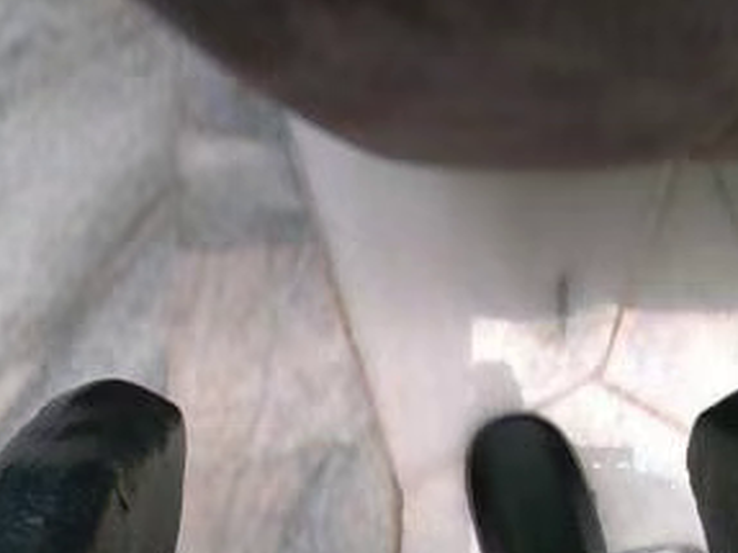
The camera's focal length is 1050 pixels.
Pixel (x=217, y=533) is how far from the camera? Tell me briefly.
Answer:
Pixel (x=217, y=533) lies at roughly 24.8 inches from the camera.
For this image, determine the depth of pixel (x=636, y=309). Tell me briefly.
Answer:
Pixel (x=636, y=309) lies at roughly 24.3 inches from the camera.
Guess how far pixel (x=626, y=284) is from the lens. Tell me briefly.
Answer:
Measured from the camera, pixel (x=626, y=284) is 24.3 inches away.
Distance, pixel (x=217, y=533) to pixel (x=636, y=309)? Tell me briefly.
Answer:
Taking depth into account, pixel (x=217, y=533) and pixel (x=636, y=309) are 11.3 inches apart.
